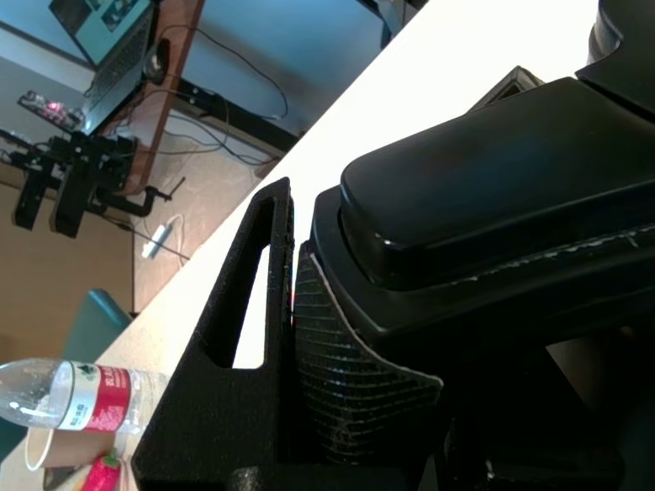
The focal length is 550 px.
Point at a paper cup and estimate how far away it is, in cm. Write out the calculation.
Pixel: (55, 449)
Opposite edges: (24, 449), (109, 449)
Span in pixels = 109 - 24 = 85 px
Real span: about 10.0 cm
Depth = focal length * real span / span in pixels = 550 * 10.0 / 85 = 64.7 cm
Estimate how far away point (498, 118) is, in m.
0.085
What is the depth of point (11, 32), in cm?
156.6
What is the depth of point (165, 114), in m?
1.082
